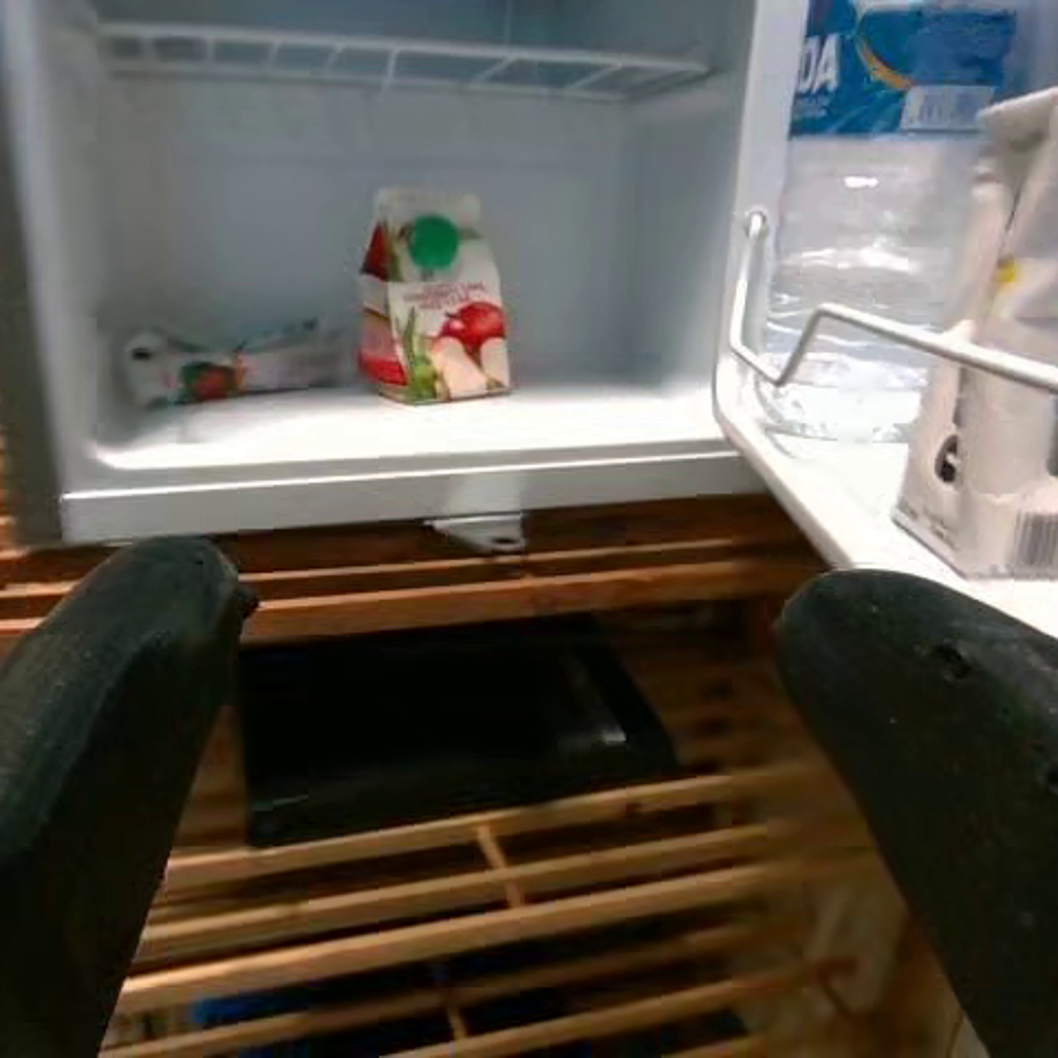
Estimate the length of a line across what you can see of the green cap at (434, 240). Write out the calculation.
Physical size ≈ 3.2 cm
Endpoints: (434, 214), (434, 270)
Size in pixels = 270 - 214 = 56 px
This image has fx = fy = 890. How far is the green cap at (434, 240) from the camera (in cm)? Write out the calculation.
Distance from the camera = focal length * physical size / size in pixels = 890 * 3.2 / 56 = 50.9 cm
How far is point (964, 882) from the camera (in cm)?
7.4
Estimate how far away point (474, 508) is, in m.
0.44
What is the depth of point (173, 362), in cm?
49.8
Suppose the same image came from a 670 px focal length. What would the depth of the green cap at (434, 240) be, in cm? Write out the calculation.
Distance from the camera = focal length * physical size / size in pixels = 670 * 3.2 / 56 = 38.3 cm
